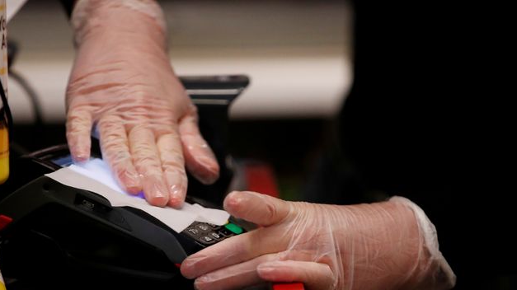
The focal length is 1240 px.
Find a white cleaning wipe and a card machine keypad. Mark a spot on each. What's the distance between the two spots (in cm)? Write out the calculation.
White cleaning wipe: at (119, 198), depth ~ 103.1 cm
Card machine keypad: at (211, 232), depth ~ 103.7 cm
Offset in the image plane ~ 8.2 cm
Depth offset = 103.7 - 103.1 = 0.6 cm
Total distance = sqrt(offset in the image plane**2 + depth offset**2) = sqrt(8.2**2 + 0.6**2) = 8.2 cm
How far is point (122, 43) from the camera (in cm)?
130.2
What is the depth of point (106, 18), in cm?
134.4
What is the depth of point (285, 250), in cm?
103.4
